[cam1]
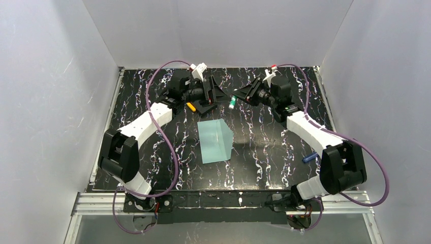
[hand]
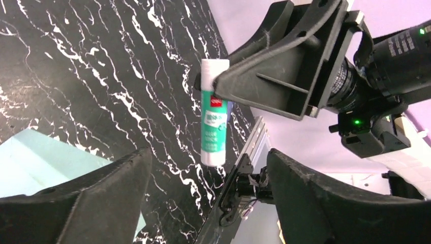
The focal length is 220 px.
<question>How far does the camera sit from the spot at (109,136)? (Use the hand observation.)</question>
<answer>Approximately 332 mm.</answer>
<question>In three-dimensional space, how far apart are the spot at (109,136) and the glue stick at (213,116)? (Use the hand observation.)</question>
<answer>Approximately 236 mm.</answer>
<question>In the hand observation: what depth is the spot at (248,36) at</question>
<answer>Approximately 649 mm.</answer>
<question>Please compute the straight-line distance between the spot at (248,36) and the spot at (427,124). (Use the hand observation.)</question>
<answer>Approximately 544 mm.</answer>
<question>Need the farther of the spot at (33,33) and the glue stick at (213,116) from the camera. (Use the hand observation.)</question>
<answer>The spot at (33,33).</answer>
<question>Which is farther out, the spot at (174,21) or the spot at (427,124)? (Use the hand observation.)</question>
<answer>The spot at (427,124).</answer>
